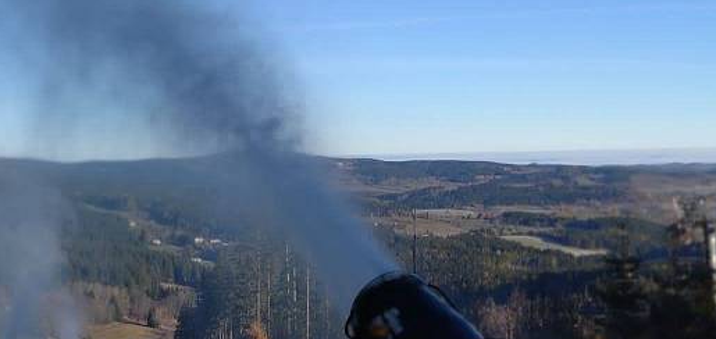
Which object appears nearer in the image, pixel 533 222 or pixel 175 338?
pixel 533 222

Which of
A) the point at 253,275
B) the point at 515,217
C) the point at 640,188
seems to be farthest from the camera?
the point at 253,275

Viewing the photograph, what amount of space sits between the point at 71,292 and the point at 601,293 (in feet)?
75.1

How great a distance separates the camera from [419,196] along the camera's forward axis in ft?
82.2

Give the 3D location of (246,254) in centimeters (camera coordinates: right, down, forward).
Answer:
(-326, 251, 3089)

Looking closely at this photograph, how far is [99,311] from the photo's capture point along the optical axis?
3505cm

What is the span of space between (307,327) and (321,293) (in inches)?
212

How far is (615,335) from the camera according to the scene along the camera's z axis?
1651 cm

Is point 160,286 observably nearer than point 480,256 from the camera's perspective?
No

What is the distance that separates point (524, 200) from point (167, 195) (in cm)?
1371

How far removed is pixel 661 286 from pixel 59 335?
955 inches

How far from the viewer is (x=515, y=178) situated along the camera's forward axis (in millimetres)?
20676

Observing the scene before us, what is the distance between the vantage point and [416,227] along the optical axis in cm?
2261

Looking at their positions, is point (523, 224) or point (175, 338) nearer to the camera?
point (523, 224)

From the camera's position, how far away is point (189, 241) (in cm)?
3299

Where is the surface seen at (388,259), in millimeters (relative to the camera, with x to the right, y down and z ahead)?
(409, 1204, 14226)

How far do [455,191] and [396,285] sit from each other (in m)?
13.7

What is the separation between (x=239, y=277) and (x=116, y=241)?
4298mm

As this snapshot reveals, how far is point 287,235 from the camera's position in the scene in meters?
22.6

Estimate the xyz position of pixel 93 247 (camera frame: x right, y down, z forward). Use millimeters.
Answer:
(-8605, 2558, 34101)

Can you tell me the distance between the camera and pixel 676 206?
48.9ft

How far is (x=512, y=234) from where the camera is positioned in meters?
19.0

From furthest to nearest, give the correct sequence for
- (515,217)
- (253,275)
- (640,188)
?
(253,275) > (515,217) > (640,188)
